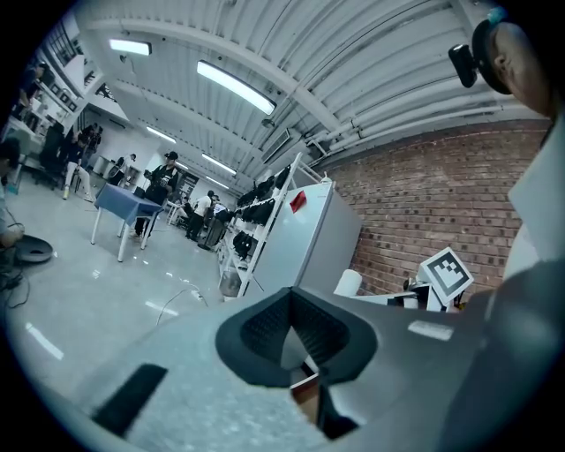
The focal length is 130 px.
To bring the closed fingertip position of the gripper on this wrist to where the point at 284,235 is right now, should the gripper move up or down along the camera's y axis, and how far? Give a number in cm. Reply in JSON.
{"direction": "down", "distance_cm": 4.1}

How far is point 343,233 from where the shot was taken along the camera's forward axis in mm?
956

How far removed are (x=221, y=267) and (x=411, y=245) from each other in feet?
8.854

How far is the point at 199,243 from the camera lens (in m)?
3.769

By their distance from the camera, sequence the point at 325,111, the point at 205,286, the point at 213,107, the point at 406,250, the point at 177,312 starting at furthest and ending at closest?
the point at 213,107
the point at 205,286
the point at 325,111
the point at 177,312
the point at 406,250

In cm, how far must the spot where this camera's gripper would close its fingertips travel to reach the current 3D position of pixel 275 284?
81.4

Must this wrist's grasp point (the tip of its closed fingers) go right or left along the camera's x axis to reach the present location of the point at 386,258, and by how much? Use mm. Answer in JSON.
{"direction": "right", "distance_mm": 751}

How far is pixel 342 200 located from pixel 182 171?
6.007m

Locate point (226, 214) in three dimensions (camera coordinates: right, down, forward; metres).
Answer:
(-1.994, -0.251, 4.032)

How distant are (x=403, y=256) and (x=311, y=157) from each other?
207.1cm

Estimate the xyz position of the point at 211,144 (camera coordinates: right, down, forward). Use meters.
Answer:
(-2.405, -2.442, 3.461)

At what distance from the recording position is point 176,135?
11.085ft

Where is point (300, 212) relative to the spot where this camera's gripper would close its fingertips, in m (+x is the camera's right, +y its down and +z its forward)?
(0.077, -0.129, 0.847)

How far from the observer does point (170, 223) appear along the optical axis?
4118mm

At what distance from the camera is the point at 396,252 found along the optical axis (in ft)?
2.758

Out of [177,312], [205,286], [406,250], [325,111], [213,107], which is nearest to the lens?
[406,250]

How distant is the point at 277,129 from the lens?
2.277 meters

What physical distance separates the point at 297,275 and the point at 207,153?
5.150 metres

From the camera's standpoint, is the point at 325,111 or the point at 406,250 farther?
the point at 325,111

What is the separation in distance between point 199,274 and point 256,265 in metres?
1.517

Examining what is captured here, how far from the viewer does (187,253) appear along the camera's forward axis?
253.3 cm

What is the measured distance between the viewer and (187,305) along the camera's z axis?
1.111 metres

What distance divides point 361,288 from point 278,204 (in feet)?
3.428

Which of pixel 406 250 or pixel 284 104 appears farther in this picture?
pixel 284 104

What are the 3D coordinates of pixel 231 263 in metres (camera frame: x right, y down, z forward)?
(-0.870, 0.622, 1.895)

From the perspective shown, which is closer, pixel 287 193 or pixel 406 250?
pixel 406 250

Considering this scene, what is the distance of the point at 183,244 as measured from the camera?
2.904 m
